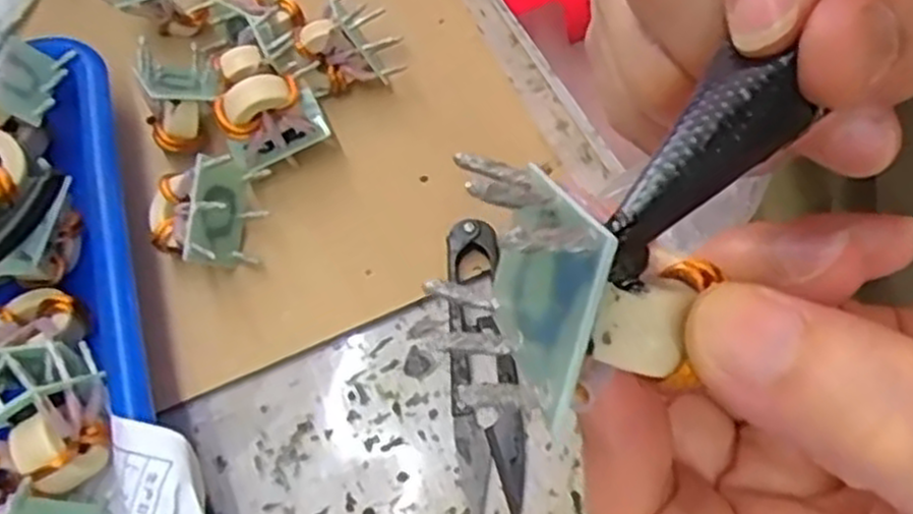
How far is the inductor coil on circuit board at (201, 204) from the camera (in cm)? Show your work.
Edge pixels: (148, 214), (266, 215)
Real span ≈ 4.4 cm
Span in pixels = √((266 - 148)² + (215 - 214)²) = 118 px
Focal length ≈ 790 px
Depth = focal length × real span / span in pixels = 790 × 4.4 / 118 = 29.5 cm
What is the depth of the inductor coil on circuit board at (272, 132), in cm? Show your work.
Edge pixels: (227, 146), (315, 95)
Real span ≈ 4.1 cm
Span in pixels = √((315 - 227)² + (146 - 95)²) = 102 px
Depth = focal length × real span / span in pixels = 790 × 4.1 / 102 = 31.8 cm
